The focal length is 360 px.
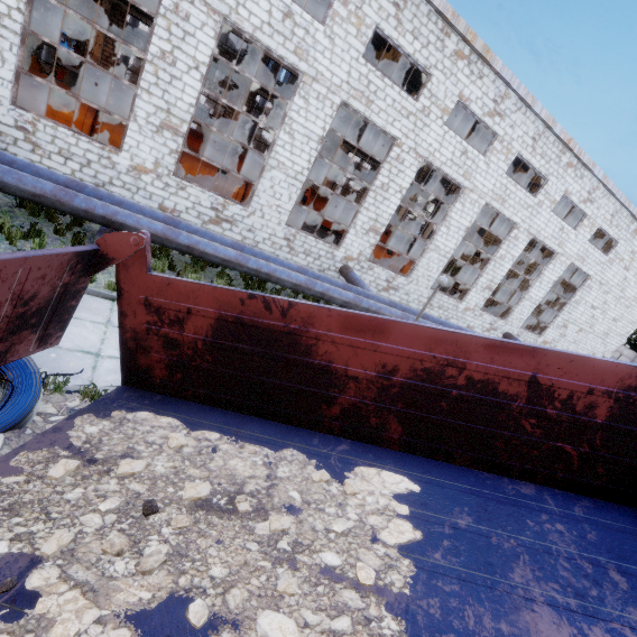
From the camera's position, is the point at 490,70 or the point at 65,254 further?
the point at 490,70

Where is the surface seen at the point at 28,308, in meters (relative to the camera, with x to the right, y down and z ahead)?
(-2.69, -0.09, 3.47)

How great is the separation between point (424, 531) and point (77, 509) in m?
2.53

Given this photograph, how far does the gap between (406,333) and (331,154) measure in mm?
32489

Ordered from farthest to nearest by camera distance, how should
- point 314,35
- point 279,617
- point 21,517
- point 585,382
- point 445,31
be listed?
point 445,31 > point 314,35 > point 585,382 > point 21,517 > point 279,617

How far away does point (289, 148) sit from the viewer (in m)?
13.8

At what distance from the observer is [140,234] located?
359cm

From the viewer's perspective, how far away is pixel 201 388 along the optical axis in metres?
3.97

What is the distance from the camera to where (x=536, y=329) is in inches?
1028

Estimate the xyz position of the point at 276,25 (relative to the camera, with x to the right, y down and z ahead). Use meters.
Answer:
(-1.33, -9.46, 11.79)

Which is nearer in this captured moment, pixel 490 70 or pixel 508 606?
pixel 508 606

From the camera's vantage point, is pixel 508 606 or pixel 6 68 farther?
pixel 6 68

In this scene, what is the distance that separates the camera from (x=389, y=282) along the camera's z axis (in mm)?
18469

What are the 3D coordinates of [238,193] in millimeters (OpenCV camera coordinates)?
(-3646, -5735, 16762)

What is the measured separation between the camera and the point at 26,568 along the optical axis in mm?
2199

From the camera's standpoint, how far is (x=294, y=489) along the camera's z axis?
295 centimetres

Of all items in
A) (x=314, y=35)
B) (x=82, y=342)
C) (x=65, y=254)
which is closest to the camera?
(x=65, y=254)

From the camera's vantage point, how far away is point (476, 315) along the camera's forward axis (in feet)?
71.7

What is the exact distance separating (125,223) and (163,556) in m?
8.97

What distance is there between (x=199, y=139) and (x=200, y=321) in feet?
83.2

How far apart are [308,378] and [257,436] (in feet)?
2.53

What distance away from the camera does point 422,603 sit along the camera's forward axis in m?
2.21

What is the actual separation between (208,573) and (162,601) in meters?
0.27
